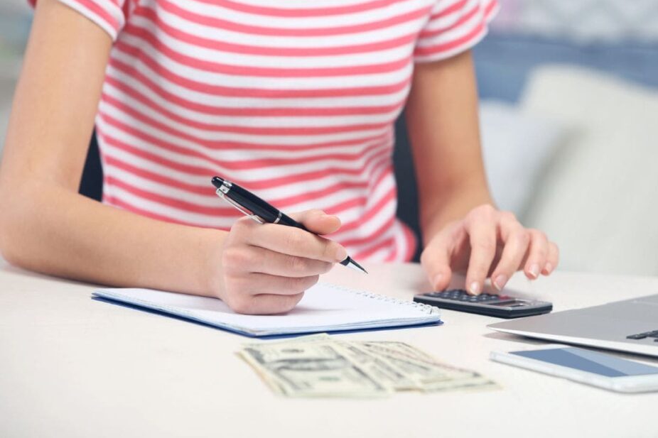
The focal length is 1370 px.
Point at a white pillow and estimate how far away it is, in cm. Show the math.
Pixel: (515, 152)
Opposite edges: (514, 105), (518, 216)
Span in pixels = √((518 - 514)² + (216 - 105)²) = 111 px
Real span ≈ 15.1 cm
Distance from the camera = focal length · real span / span in pixels = 1370 · 15.1 / 111 = 186.4 cm
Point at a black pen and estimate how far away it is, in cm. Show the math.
Pixel: (262, 209)
Opposite edges: (212, 181), (367, 272)
Span in pixels = √((367 - 212)² + (272 - 181)²) = 180 px
Real span ≈ 11.4 cm
Distance from the camera = focal length · real span / span in pixels = 1370 · 11.4 / 180 = 86.8 cm
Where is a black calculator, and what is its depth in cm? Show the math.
Pixel: (485, 304)
Opposite edges: (414, 297), (552, 309)
Span in pixels = √((552 - 414)² + (309 - 297)²) = 139 px
Real span ≈ 10.0 cm
Distance from the camera = focal length · real span / span in pixels = 1370 · 10.0 / 139 = 98.6 cm
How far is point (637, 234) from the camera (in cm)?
178.3
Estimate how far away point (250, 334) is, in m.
0.849
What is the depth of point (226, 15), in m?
1.230
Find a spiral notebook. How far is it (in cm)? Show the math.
Pixel: (294, 321)
Opposite edges: (93, 294), (440, 321)
Span in pixels = √((440 - 93)² + (321 - 294)²) = 348 px
Real span ≈ 23.3 cm
Distance from the camera = focal length · real span / span in pixels = 1370 · 23.3 / 348 = 91.7 cm
